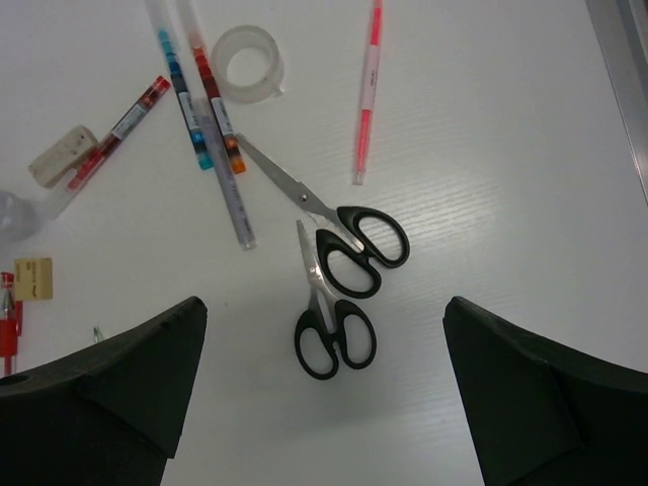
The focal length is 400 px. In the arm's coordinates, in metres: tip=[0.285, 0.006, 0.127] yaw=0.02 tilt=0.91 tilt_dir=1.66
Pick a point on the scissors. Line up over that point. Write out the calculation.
Scissors: at (350, 248)
Where the gripper would land: (344, 289)
Offset right in the image ≈ 0.006 m
Offset up in the image ≈ 0.029 m
Image right, in the arm's axes = (cos(yaw), sin(yaw)) = (cos(0.02), sin(0.02)) = (1.000, 0.020)
Image up, in the arm's axes = (-sin(yaw), cos(yaw)) = (-0.020, 1.000)
Move = offset right · image right + offset up · image up = 0.006 · (1.000, 0.020) + 0.029 · (-0.020, 1.000) = (0.005, 0.029) m
Goal = tip + move = (0.285, 0.006) + (0.005, 0.029) = (0.290, 0.035) m
Length of the move = √(0.005² + 0.029²) = 0.029 m
Lined up already (within 0.02 m)? 0.029 ≥ 0.02, so no
